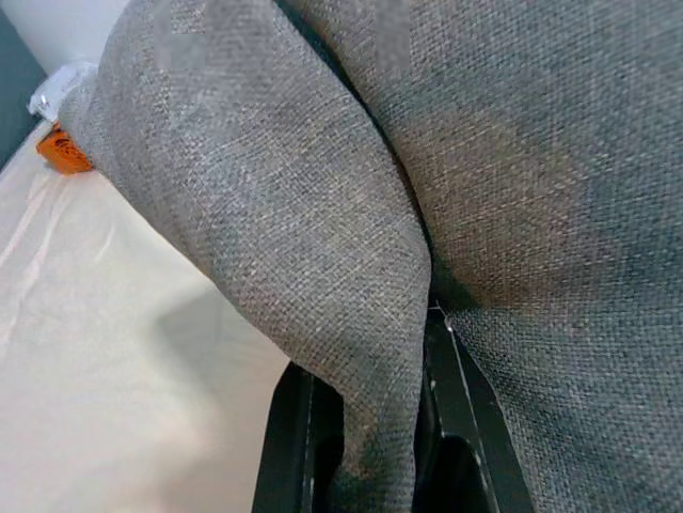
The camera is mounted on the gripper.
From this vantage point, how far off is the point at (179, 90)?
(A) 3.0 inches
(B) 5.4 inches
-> A
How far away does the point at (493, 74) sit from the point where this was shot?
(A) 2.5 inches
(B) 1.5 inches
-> A
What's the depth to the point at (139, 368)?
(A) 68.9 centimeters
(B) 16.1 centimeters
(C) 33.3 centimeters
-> C
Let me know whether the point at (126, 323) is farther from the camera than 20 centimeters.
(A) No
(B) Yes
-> B
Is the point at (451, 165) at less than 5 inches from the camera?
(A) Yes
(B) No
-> A
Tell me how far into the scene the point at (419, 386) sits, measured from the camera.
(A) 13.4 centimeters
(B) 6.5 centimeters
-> B
